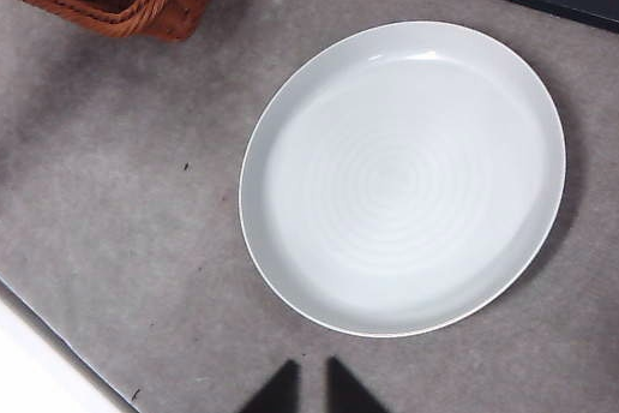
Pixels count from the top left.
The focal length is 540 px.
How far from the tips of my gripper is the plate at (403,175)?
approx 21.1 cm
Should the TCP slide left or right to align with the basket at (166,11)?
Left, no doubt.
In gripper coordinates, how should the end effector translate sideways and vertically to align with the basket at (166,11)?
It's 10.0 cm to the left and 8.8 cm up.
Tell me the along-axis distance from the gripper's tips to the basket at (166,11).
Approx. 30.4 cm.
